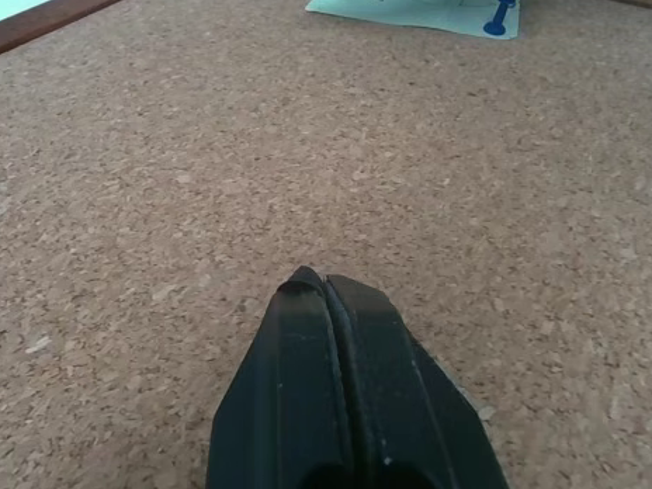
Q: How much farther off is the blue pushpin at x=499, y=17 than the spot at x=394, y=367 (centimeters)?
A: 12.9
Q: How much farther off is the spot at x=274, y=92 than the spot at x=277, y=165 (centimeters)?
A: 2.4
Q: How much farther off is the spot at x=391, y=33 than the spot at x=207, y=228 (centimeters)?
A: 7.0
Q: How much farther off is the spot at x=271, y=145 than the spot at x=58, y=464 (centimeters)?
A: 6.0
